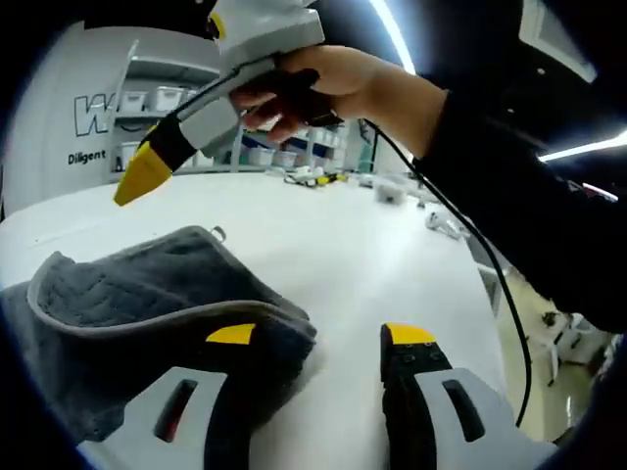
[request] Find the distance between the surface at (328, 384) and the camera. No need to be exact.
[reply] 105 mm
[request] Hey, which is nearer the camera, the surface at (168, 100) or the surface at (255, 176)?
[reply] The surface at (255, 176)
[request] Depth of the surface at (197, 77) from the viewer? No need to be exact.
[reply] 1596 mm
[request] Is the surface at (359, 309) less than 500 mm out from the lens? Reply YES or NO.
[reply] YES
[request] depth of the surface at (324, 185)
No need to be exact.
[reply] 1020 mm
[request] Please report the distance between the lens and the surface at (353, 298). No need to be exact.
[reply] 201 mm
